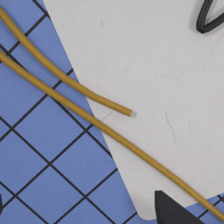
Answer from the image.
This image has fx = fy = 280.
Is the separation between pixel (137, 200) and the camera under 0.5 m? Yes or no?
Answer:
yes
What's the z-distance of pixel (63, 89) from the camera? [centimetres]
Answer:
25 cm
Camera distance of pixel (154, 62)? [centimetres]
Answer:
24 cm
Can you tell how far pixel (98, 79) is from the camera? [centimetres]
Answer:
24 cm
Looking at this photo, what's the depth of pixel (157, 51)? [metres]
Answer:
0.24 m
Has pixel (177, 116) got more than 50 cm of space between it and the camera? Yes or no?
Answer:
no
